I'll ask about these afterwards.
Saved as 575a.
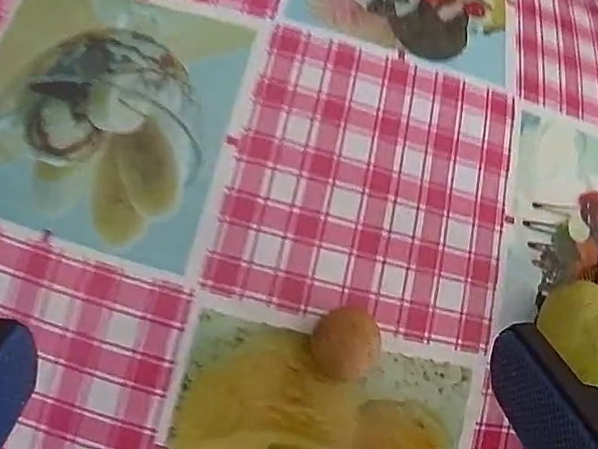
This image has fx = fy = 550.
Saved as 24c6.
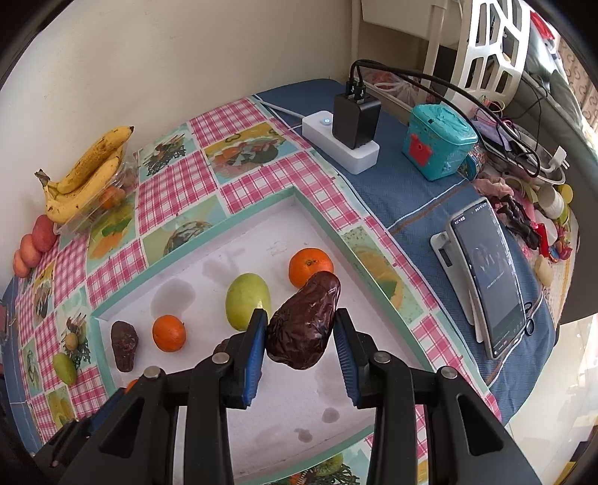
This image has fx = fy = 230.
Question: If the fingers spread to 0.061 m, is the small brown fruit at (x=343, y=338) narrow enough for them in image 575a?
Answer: Yes

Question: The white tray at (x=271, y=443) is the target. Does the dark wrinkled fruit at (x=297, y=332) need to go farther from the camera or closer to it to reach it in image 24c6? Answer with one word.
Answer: Farther

